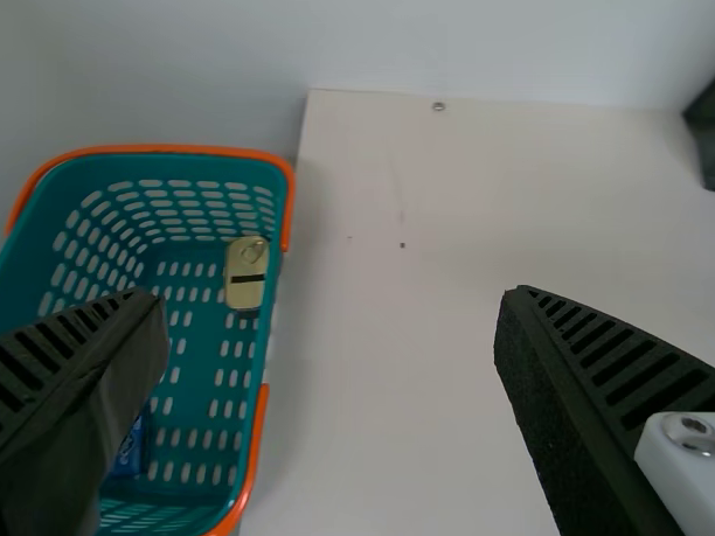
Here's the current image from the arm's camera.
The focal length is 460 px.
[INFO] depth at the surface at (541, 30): 49.3 centimetres
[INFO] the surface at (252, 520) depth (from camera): 38.7 centimetres
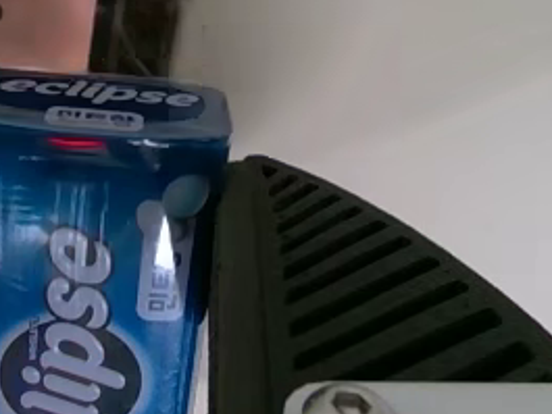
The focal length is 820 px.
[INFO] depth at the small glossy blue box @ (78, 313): 11.7 centimetres
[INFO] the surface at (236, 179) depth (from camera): 11.8 centimetres
